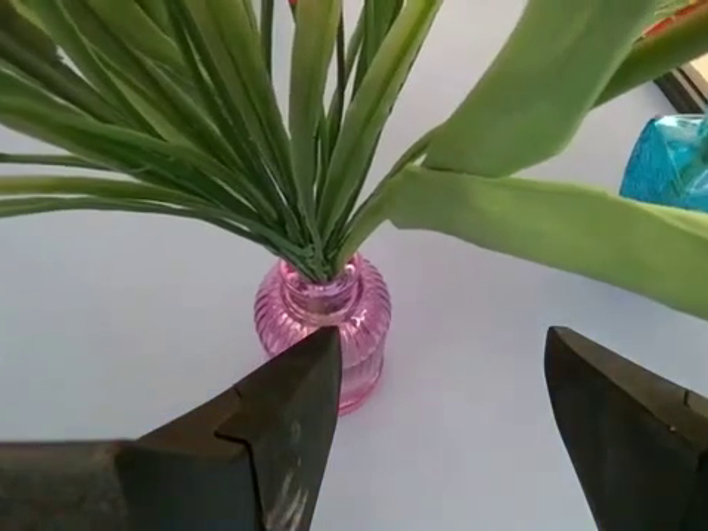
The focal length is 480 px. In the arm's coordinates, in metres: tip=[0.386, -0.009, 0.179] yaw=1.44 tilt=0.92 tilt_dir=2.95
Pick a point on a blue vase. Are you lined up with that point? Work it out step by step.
Blue vase: at (705, 155)
Going straight down, the gripper lands at: (394, 474)
Offset right in the image ≈ 0.172 m
Offset up in the image ≈ 0.160 m
Image right, in the arm's axes = (cos(yaw), sin(yaw)) = (cos(1.44), sin(1.44)) = (0.130, 0.991)
Image up, in the arm's axes = (-sin(yaw), cos(yaw)) = (-0.991, 0.130)
Move = offset right × image right + offset up × image up = 0.172 × (0.130, 0.991) + 0.160 × (-0.991, 0.130) = (-0.136, 0.191) m
Target = tip + move = (0.386, -0.009) + (-0.136, 0.191) = (0.250, 0.182) m
Distance to move = √((-0.136)² + 0.191²) = 0.234 m
Lined up (within 0.02 m)? 0.234 ≥ 0.02, so no
